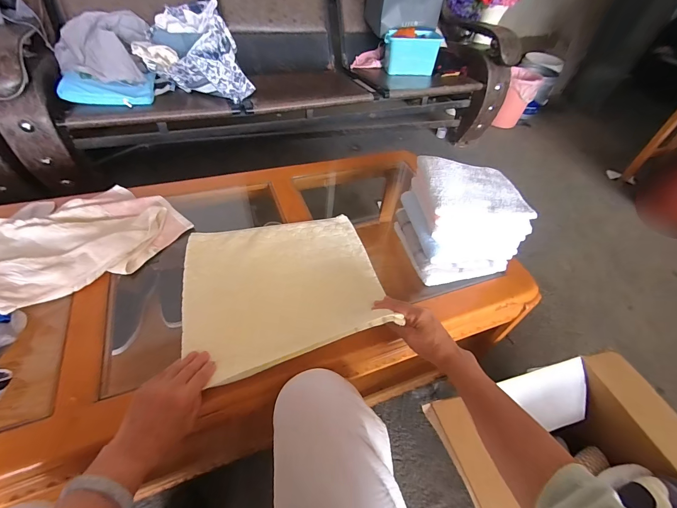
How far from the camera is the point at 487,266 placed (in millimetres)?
617

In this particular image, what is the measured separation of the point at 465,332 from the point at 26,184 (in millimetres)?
1370

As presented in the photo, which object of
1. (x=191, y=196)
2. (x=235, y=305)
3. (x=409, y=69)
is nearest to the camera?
(x=235, y=305)

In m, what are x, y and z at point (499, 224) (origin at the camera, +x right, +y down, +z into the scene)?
(0.283, -0.052, 0.552)

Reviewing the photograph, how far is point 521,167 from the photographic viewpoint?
150.1 centimetres

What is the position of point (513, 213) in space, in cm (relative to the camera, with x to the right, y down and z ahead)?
(29.9, -6.9, 53.7)

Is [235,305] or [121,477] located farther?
[235,305]

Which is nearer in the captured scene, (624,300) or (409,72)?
(624,300)

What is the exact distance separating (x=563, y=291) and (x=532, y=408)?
0.557 meters

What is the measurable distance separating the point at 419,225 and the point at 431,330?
0.229 meters

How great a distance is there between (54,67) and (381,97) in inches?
46.55

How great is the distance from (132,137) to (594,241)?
179.2 cm

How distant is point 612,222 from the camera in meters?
1.230

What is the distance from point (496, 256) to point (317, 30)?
1482 mm

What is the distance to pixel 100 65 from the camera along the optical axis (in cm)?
107.5

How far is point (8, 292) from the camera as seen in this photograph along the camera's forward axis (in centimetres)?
49.8

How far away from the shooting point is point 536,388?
0.676 meters

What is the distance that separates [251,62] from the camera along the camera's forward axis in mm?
1492

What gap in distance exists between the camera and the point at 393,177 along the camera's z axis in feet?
3.475

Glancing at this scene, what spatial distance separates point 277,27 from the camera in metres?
1.464

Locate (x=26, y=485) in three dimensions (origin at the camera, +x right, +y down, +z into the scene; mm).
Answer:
(-411, 305, 414)

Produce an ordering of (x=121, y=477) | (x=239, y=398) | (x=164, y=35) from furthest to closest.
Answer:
(x=164, y=35), (x=239, y=398), (x=121, y=477)

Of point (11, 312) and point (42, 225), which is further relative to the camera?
point (42, 225)
